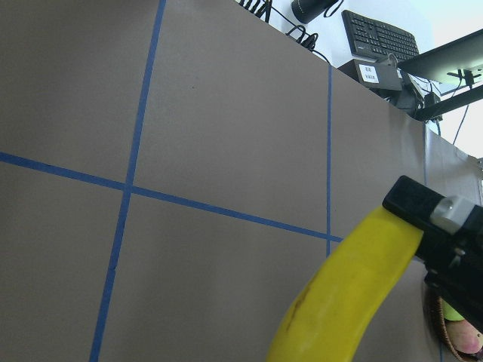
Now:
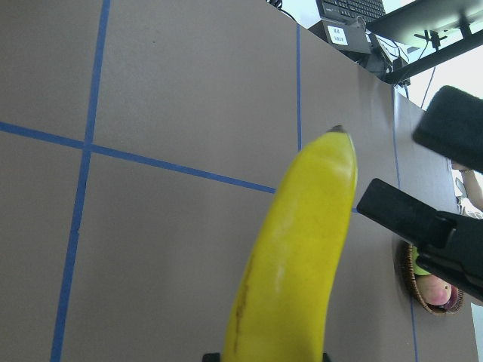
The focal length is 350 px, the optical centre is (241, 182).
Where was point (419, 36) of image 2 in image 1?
[452, 74]
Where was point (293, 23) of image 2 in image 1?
[326, 65]
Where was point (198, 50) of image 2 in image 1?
[233, 94]
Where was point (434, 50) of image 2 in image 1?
[467, 88]
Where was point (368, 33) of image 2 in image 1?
[400, 69]
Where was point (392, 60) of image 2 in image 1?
[423, 96]
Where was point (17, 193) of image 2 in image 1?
[63, 232]
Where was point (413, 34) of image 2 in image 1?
[446, 72]
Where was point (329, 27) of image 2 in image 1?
[360, 66]
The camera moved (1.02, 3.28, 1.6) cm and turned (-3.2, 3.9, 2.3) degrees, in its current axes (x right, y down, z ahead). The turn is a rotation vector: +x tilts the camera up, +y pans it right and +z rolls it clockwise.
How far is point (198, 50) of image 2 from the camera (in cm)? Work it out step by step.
Same point in image 1: (233, 94)
Lens distortion: small
Corrected for the turn = (233, 94) rotated by (3.2, -3.9, -2.3) degrees = (205, 73)
Parallax in y = 73 - 50 = 23 px
Pixels from centre = 73 - 182 = -109 px
Depth = (focal length * move down - pixels from centre * move ahead) / parallax = (350 * 3.28 - (-109) * 1.6) / 23 = (1148 - (-174.4)) / 23 = 1322.4 / 23 = 57.5 cm
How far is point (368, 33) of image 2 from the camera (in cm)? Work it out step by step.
Same point in image 1: (400, 69)
Lens distortion: small
Corrected for the turn = (400, 69) rotated by (3.2, -3.9, -2.3) degrees = (370, 45)
Parallax in y = 45 - 33 = 12 px
Pixels from centre = 45 - 182 = -137 px
Depth = (focal length * move down - pixels from centre * move ahead) / parallax = (350 * 3.28 - (-137) * 1.6) / 12 = (1148 - (-219.2)) / 12 = 1367.2 / 12 = 113.9 cm
